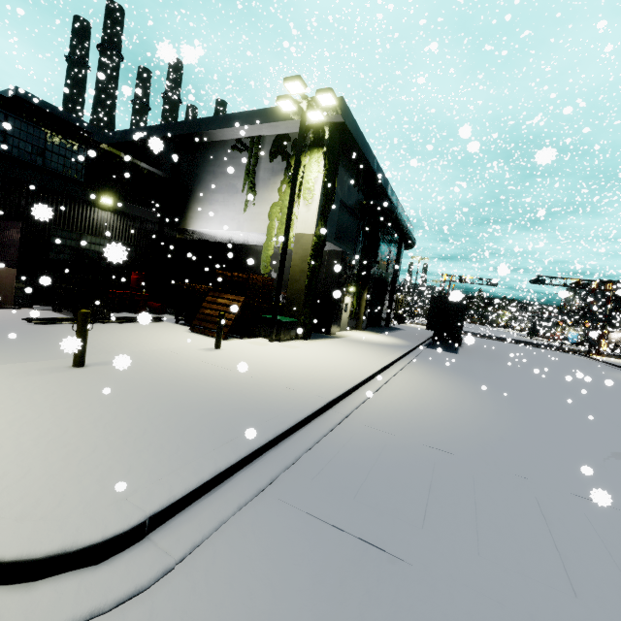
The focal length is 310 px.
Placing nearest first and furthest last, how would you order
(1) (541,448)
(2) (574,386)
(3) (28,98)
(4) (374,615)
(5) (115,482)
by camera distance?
1. (4) (374,615)
2. (5) (115,482)
3. (1) (541,448)
4. (2) (574,386)
5. (3) (28,98)

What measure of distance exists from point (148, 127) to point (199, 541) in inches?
868

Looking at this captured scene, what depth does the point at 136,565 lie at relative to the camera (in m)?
2.52

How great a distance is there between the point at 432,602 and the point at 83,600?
273 centimetres

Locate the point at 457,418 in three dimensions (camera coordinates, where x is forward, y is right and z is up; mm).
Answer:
(7586, 3591, -2643)

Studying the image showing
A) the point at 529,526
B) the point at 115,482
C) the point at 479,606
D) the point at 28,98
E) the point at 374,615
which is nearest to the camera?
the point at 374,615

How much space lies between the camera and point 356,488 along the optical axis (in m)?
4.11

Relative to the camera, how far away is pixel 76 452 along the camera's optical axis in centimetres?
355

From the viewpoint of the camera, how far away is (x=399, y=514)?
373 centimetres

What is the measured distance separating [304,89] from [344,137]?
392cm

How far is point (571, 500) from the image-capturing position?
466 cm

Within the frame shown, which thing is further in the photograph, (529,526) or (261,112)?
(261,112)

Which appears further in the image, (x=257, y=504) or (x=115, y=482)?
(x=257, y=504)

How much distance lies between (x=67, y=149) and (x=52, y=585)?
16.7 meters

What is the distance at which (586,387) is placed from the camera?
15000mm

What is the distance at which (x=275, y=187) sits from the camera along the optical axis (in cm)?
1569

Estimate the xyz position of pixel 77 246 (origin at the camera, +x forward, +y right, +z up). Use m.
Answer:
(14.35, -10.79, 2.94)

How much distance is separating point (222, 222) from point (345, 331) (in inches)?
418

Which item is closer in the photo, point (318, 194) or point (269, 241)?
point (318, 194)

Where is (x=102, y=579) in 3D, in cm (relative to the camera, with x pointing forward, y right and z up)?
(237, -159, -205)

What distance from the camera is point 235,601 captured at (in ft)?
7.97

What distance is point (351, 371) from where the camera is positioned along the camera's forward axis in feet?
32.0

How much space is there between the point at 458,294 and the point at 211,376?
5.39 m
